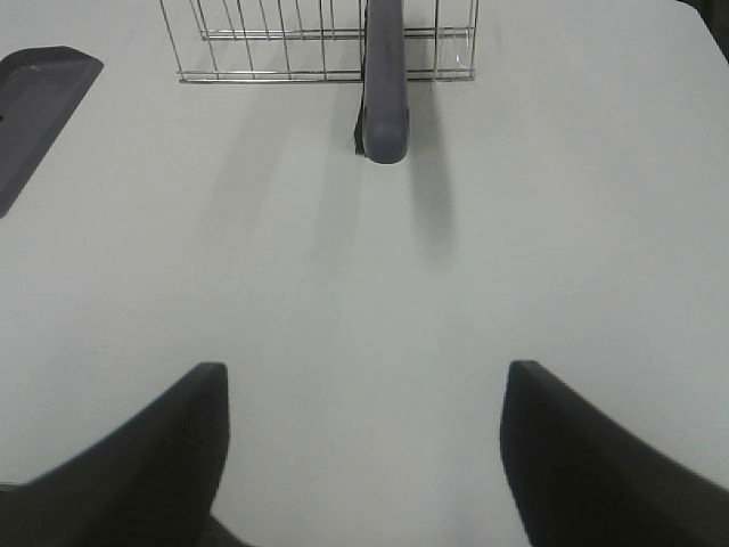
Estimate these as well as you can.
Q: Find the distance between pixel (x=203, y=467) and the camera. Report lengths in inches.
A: 4.0in
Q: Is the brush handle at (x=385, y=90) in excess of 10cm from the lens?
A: Yes
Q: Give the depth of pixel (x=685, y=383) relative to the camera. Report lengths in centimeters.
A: 36.5cm
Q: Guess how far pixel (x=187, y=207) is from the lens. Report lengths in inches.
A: 18.8in
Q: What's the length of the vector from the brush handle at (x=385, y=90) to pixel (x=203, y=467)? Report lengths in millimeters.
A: 288mm
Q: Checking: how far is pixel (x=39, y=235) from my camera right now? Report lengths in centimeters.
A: 46.4cm
